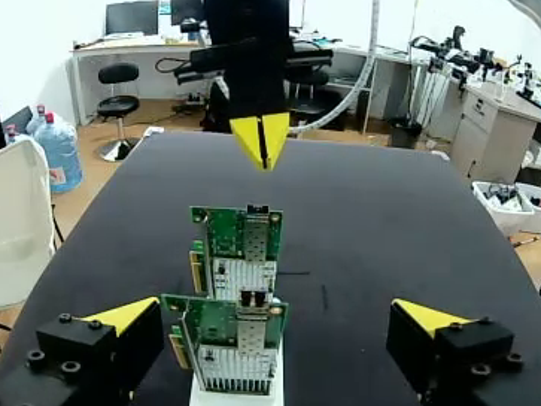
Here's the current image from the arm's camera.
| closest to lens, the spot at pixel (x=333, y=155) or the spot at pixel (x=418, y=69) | The spot at pixel (x=333, y=155) |
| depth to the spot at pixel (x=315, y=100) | 2.211 meters |
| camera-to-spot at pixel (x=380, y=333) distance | 0.300 meters |
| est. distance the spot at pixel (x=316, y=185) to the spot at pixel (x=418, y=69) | 2.424 meters |
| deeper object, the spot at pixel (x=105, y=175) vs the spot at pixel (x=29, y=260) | The spot at pixel (x=105, y=175) |
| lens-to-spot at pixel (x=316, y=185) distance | 0.523 meters |
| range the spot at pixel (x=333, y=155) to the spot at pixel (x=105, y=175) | 1.765 meters |
